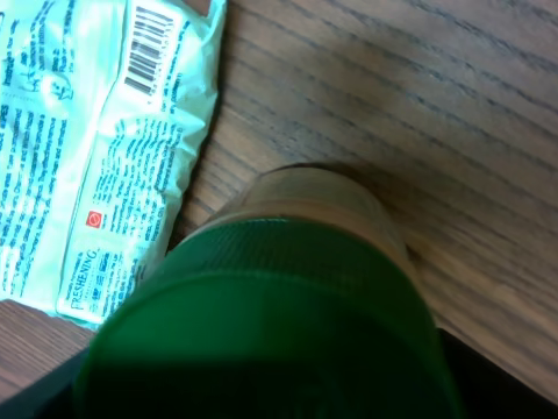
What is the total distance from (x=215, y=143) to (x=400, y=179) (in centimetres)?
6.8

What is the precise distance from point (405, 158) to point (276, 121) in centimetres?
4.6

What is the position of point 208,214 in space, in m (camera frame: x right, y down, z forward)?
(-0.027, 0.002, 0.148)

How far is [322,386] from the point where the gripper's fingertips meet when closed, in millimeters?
41

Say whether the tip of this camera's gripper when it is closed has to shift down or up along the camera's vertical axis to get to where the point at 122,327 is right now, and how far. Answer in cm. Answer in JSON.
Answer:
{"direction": "up", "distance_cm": 1.7}

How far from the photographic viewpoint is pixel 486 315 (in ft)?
0.448

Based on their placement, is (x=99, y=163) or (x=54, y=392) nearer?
(x=54, y=392)

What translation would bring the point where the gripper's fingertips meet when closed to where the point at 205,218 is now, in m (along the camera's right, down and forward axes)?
(-0.031, -0.031, 0.053)

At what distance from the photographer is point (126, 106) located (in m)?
0.120

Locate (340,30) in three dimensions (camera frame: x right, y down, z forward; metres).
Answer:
(0.020, -0.058, 0.121)

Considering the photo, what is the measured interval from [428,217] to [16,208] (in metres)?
0.140

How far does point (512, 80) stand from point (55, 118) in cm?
14.5

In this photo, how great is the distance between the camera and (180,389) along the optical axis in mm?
58

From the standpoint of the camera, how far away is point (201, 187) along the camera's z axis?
0.477ft

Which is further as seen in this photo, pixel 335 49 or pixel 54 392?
pixel 335 49

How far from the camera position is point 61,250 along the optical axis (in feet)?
0.423

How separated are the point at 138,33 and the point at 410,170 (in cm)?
9.7

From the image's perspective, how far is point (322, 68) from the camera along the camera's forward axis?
125 mm

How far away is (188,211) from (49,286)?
0.053m

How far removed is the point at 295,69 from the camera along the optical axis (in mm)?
127

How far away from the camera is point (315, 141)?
13.2 cm

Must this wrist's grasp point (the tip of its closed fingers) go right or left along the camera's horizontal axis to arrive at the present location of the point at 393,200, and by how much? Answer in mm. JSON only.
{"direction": "right", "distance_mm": 38}

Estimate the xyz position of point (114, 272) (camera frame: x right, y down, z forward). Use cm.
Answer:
(-5.5, 2.1, 12.8)

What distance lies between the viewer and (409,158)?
12.7 cm

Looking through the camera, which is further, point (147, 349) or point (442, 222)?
point (442, 222)
